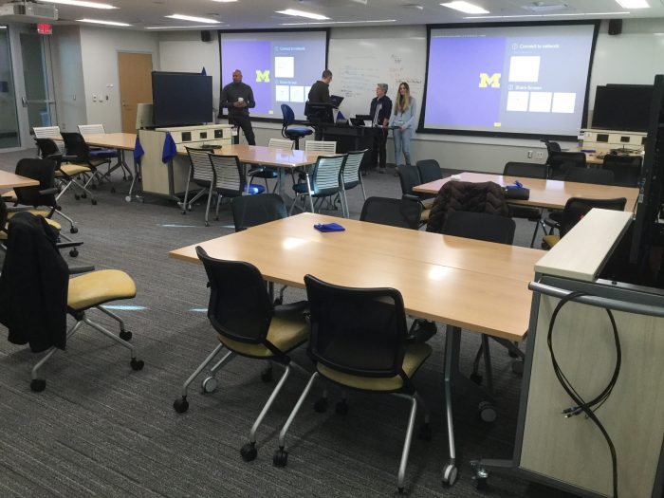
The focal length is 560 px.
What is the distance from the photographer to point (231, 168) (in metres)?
5.94

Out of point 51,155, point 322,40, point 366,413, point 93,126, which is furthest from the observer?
point 322,40

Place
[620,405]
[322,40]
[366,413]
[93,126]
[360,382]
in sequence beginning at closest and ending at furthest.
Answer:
[620,405] → [360,382] → [366,413] → [93,126] → [322,40]

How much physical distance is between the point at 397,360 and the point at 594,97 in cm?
840

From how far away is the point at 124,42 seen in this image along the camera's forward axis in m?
13.1

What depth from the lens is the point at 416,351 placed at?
8.03 feet

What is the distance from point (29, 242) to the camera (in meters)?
2.65

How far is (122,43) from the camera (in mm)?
13062

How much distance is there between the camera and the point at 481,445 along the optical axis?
99.9 inches

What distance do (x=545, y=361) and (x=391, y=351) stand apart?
56 centimetres

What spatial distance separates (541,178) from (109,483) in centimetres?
488

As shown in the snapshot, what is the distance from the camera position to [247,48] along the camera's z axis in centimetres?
1229

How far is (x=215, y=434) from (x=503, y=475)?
1.27m

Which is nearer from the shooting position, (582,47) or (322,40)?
(582,47)

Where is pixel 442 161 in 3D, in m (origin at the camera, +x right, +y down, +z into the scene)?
(2.08, -1.64, 10.46)

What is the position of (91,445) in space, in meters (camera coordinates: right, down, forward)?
(-1.06, 0.87, 2.46)

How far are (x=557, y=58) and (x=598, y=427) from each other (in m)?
8.46

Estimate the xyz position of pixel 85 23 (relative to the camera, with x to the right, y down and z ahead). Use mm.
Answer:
(-5219, -4787, 11773)

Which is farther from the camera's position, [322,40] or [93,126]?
[322,40]

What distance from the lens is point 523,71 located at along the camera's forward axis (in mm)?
9367

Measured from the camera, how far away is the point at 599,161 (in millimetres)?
6949

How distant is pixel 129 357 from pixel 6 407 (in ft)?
2.29
